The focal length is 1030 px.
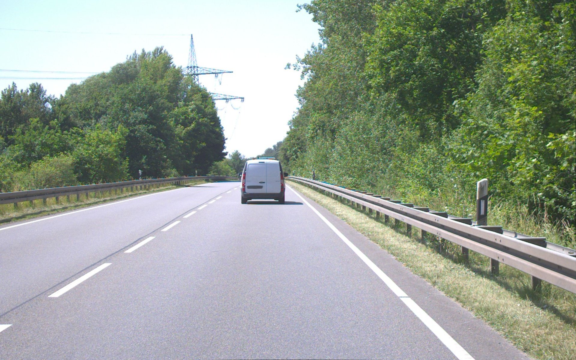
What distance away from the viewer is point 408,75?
38005mm

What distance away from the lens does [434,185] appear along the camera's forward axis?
1382 inches

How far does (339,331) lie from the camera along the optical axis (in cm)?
938

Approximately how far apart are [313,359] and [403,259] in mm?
8595

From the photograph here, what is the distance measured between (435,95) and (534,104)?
13332 millimetres

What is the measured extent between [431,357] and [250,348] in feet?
4.91

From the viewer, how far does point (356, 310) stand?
36.0 ft

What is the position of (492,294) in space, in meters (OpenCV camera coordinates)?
(2.27, 1.29, 11.28)

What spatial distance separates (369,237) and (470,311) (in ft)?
34.6

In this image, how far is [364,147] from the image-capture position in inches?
1986

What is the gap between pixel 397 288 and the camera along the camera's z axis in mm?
12580

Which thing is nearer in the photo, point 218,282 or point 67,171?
point 218,282

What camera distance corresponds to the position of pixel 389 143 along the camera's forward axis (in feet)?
165

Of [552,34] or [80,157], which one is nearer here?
[552,34]

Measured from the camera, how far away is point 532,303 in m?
10.7

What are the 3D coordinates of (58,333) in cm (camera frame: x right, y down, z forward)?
(-205, 141, 929)

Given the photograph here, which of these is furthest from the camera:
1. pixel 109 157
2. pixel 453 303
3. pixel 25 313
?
pixel 109 157

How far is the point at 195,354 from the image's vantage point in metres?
8.30

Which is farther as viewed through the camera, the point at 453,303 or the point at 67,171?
the point at 67,171

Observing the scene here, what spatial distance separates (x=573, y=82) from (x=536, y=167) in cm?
212

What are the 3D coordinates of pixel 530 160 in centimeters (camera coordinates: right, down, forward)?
(617, -39, 2597)

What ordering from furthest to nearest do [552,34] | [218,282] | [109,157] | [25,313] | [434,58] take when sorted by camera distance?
[109,157] → [434,58] → [552,34] → [218,282] → [25,313]

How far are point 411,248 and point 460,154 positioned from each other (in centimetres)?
1387
